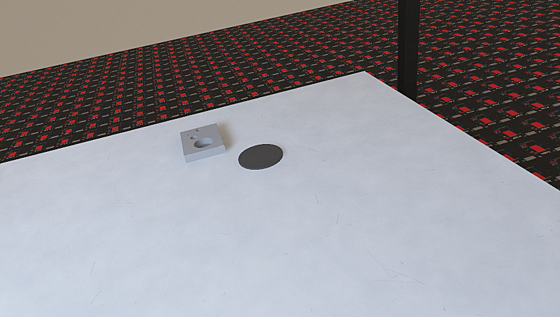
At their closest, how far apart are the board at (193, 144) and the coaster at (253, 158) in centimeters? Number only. 3.8
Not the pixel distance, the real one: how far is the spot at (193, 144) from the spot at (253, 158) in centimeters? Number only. 14.6
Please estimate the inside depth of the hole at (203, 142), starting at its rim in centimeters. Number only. 1.4
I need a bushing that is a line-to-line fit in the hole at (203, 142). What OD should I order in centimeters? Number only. 4.2
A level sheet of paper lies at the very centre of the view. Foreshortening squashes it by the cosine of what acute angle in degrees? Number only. 59
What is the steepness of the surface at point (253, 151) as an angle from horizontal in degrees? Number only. 0
